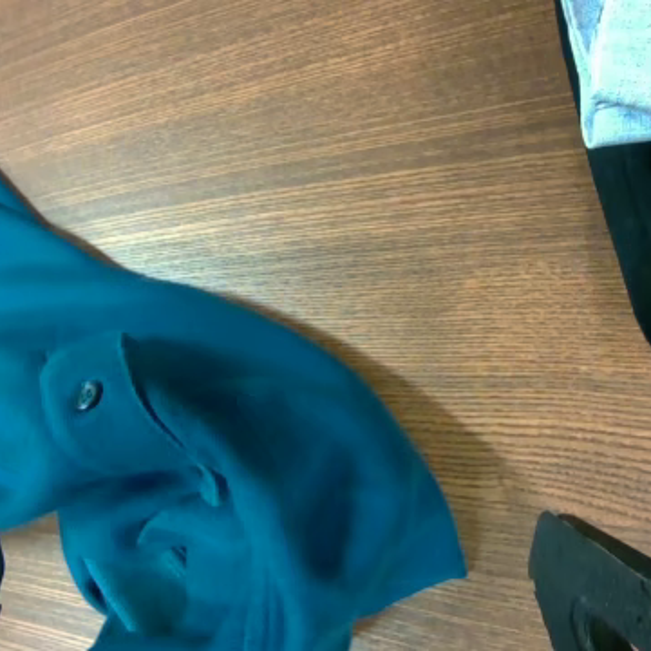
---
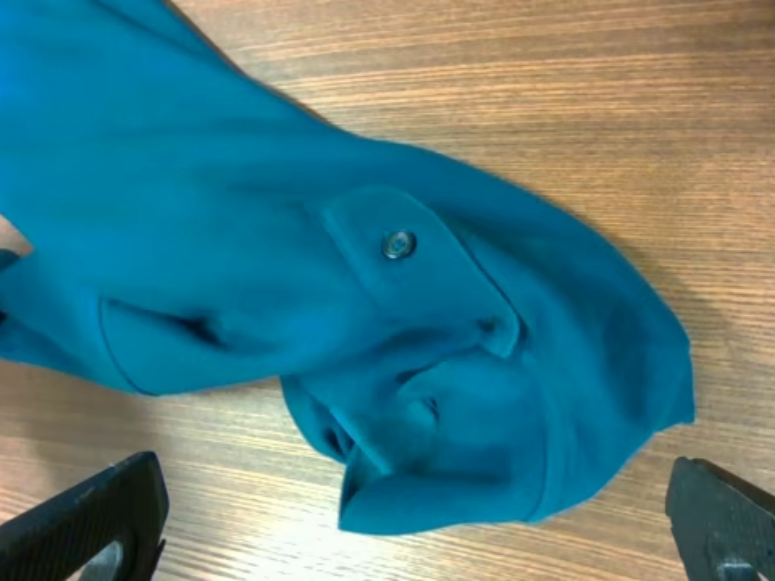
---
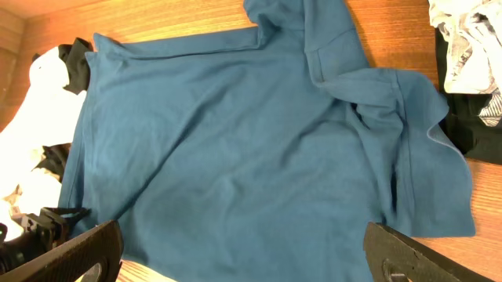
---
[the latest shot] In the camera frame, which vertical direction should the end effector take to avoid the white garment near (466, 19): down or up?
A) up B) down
B) down

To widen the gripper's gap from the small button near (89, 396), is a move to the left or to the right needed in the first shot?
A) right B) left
A) right

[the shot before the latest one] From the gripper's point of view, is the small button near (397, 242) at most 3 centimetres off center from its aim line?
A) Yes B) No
A) Yes

